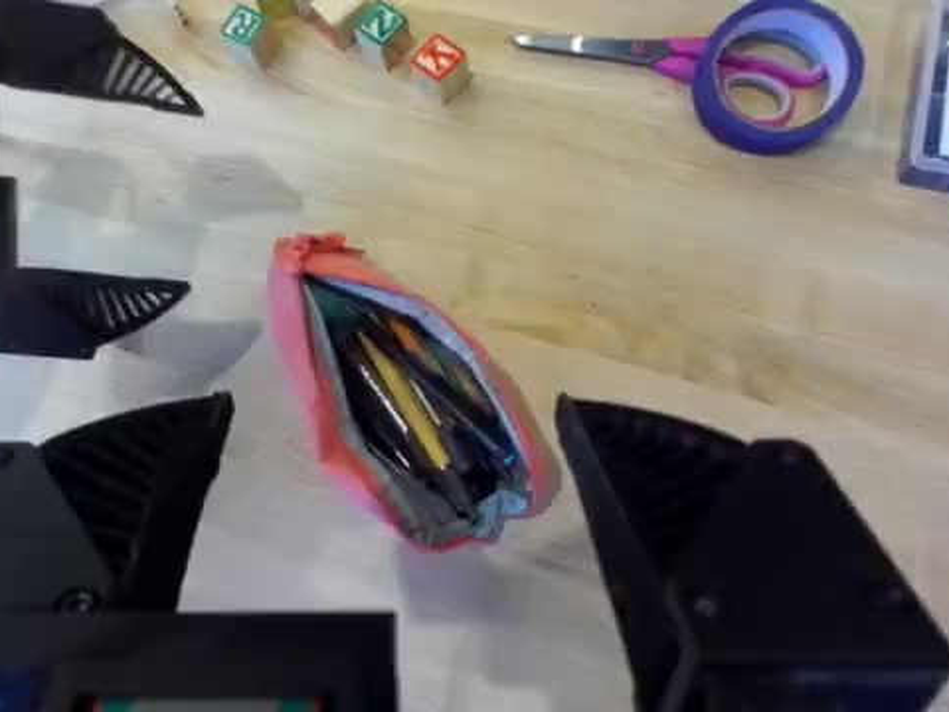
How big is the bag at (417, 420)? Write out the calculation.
Real span: about 20.4 cm
Endpoints: (268, 289), (524, 515)
Span in the image = sqrt((524 - 268)^2 + (515 - 289)^2) = 341 px
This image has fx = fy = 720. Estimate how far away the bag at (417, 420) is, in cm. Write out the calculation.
Distance from the camera = focal length * real span / span in the image = 720 * 20.4 / 341 = 43.1 cm
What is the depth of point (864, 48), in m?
0.48
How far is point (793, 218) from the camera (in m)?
0.46
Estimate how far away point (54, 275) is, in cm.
38.4
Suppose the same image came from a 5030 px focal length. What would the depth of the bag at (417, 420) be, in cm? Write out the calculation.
Distance from the camera = focal length * real span / span in the image = 5030 * 20.4 / 341 = 300.9 cm
